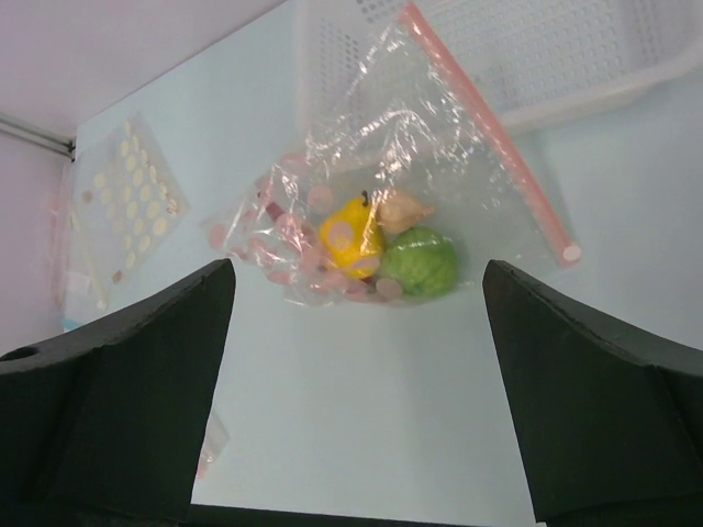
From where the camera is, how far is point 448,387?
434 mm

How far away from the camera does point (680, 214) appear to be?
0.37m

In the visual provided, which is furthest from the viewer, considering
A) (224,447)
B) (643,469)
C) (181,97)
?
(181,97)

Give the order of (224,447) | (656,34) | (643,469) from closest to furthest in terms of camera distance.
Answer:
(643,469)
(656,34)
(224,447)

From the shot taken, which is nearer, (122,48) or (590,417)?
(590,417)

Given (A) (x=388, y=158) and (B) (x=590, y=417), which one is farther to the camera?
(A) (x=388, y=158)

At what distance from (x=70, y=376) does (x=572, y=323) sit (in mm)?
98

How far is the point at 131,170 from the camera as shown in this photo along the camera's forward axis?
0.82 meters

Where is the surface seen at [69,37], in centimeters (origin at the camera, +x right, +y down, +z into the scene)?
(-43.0, -34.9, 64.5)

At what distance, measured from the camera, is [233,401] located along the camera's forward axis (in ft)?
1.84

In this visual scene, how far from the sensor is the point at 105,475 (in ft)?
0.26

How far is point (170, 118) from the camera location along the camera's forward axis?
79.6 centimetres

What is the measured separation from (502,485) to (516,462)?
0.03 meters

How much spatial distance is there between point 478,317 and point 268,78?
1.689 ft

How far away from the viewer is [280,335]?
0.55 meters

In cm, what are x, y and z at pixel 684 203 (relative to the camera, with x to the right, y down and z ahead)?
(30.7, -5.5, 37.5)

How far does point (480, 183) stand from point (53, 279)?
0.93m

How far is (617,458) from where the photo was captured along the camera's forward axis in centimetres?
7.5

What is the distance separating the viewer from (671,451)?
2.44 inches

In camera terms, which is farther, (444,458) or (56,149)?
(56,149)

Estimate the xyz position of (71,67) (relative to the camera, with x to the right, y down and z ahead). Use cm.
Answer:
(-46.0, -32.7, 69.5)

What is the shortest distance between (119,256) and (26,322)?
0.31 meters

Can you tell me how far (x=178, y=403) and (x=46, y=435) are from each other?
0.04 metres
